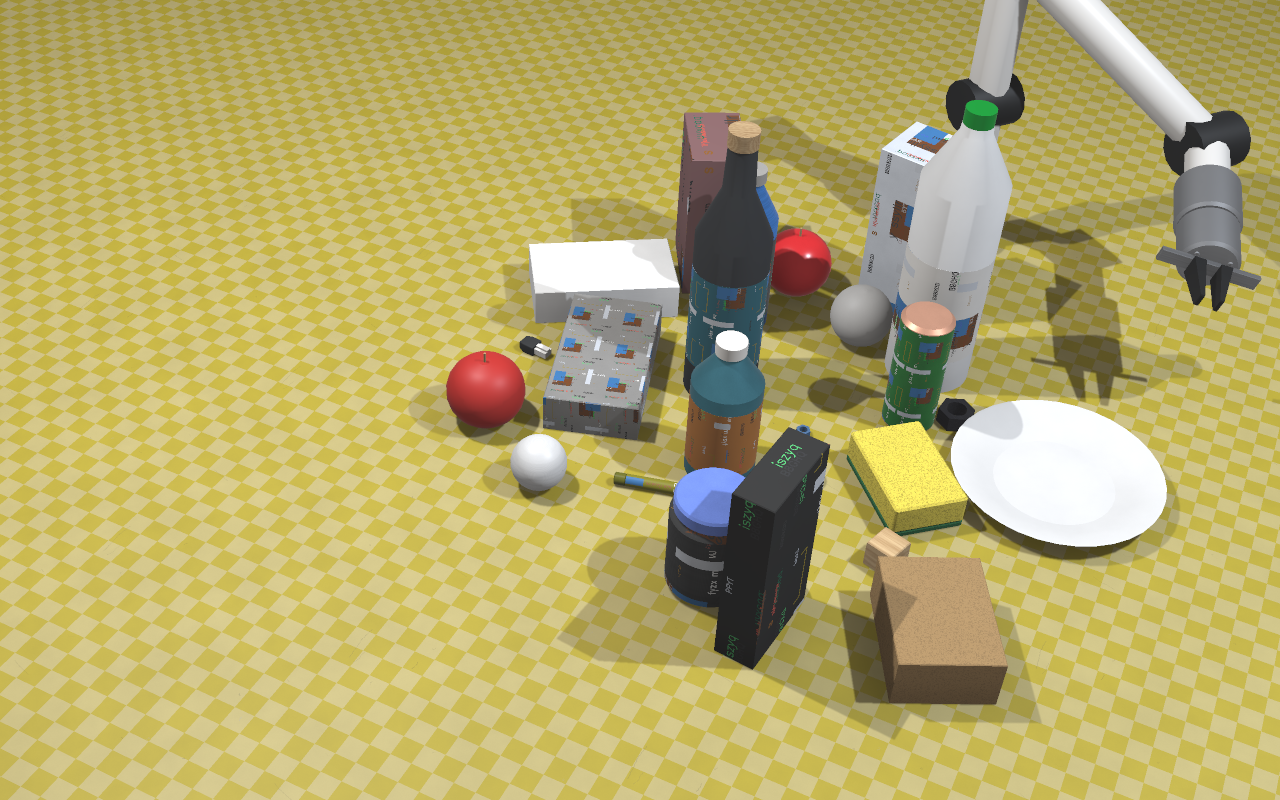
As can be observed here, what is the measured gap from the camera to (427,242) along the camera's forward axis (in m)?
1.718

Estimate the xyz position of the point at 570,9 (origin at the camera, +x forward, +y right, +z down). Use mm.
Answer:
(2183, -102, -574)

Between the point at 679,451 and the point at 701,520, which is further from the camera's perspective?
the point at 679,451

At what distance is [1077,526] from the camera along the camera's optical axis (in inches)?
55.18

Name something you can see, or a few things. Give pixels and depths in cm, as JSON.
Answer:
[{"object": "nut", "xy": [954, 413], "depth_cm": 152.4}, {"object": "bottle", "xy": [730, 257], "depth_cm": 140.0}]

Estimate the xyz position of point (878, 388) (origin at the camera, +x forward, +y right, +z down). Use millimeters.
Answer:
(1552, 249, -12)

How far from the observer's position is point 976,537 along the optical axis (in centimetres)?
139.3

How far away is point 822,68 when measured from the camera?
207.8cm

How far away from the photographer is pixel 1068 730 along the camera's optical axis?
1.227 meters

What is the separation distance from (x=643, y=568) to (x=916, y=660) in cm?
26.6

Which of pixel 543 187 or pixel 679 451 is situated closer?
pixel 679 451

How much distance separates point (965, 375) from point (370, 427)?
2.027 ft

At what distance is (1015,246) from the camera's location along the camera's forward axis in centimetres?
176.3

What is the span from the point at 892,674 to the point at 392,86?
1.135m

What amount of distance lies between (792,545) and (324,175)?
0.880 m

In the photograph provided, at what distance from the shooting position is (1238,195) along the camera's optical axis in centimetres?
147.1

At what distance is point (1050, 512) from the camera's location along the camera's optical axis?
1417 millimetres

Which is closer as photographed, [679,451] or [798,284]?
[679,451]
